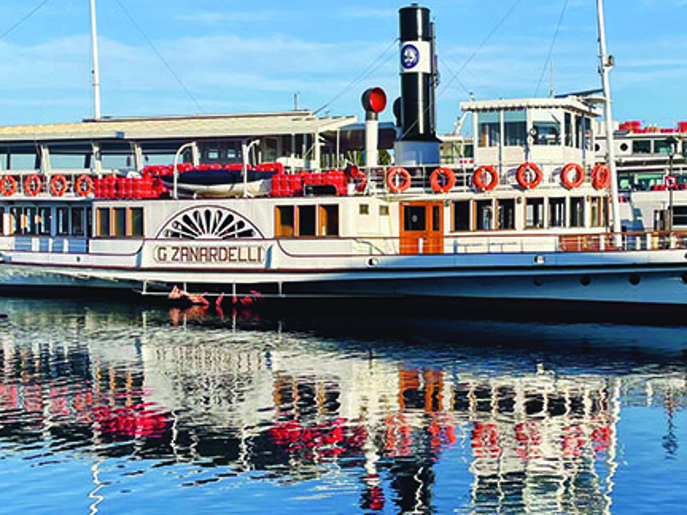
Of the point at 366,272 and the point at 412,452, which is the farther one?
the point at 366,272

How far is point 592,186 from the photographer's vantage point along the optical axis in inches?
1647

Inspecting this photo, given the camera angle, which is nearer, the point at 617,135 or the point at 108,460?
the point at 108,460

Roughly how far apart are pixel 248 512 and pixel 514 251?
2443 cm

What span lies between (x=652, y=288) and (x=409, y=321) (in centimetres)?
901

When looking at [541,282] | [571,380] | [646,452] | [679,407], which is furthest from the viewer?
[541,282]

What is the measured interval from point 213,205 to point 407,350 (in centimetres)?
1350

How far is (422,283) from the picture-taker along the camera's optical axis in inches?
1592

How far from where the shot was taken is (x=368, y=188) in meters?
42.5

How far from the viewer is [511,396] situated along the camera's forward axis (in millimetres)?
25401

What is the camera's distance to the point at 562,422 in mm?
22165

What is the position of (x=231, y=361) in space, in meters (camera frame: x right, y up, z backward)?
(-2.96, -2.79, -32.41)

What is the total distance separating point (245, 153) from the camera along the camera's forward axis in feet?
153

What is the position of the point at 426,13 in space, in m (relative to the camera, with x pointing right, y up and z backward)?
(3.10, 8.98, -44.32)

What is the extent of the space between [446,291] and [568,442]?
20261 mm

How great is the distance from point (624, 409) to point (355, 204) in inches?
793

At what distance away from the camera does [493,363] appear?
30840 mm

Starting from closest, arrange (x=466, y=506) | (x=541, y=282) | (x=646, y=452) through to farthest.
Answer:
(x=466, y=506), (x=646, y=452), (x=541, y=282)

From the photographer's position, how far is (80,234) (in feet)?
164

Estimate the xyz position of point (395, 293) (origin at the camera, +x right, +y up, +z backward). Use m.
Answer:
(1.80, -1.23, -41.34)

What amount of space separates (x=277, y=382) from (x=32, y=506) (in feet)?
39.6

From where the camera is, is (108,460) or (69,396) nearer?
(108,460)

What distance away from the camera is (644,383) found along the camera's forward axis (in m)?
26.4
